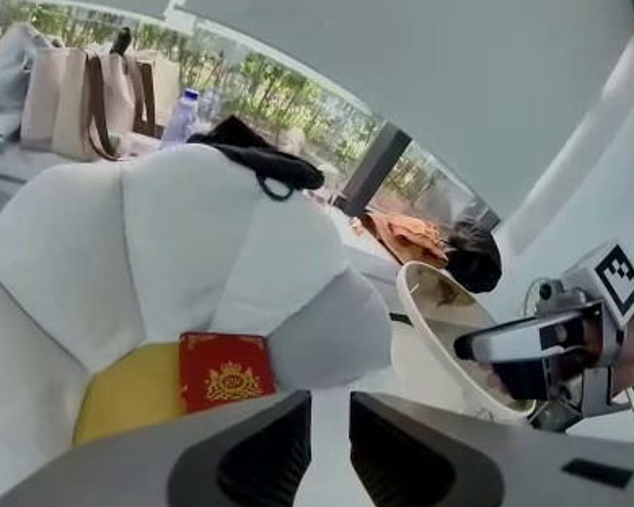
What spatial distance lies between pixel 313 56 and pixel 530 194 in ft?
4.53

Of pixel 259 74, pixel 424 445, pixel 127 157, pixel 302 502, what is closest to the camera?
pixel 424 445

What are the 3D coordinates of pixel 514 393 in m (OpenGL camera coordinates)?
(0.209, -0.146, -0.189)

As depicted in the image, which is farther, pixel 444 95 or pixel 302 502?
pixel 444 95

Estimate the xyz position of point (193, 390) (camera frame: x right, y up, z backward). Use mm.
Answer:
(-214, -228, -356)

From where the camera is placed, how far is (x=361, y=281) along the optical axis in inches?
22.36

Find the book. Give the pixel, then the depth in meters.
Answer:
[224, 372], 0.408 meters

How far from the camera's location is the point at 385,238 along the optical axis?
0.96m

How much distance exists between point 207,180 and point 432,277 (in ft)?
2.75

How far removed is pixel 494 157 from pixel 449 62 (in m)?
0.50

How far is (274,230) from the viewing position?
0.48 metres

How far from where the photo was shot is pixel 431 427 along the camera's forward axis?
0.06m

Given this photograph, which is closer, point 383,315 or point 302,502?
point 302,502

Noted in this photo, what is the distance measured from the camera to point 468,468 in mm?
42

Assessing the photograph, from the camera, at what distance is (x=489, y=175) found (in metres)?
1.00

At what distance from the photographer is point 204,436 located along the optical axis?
63 millimetres

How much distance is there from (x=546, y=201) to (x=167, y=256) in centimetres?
172.4

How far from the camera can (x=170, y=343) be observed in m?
0.44
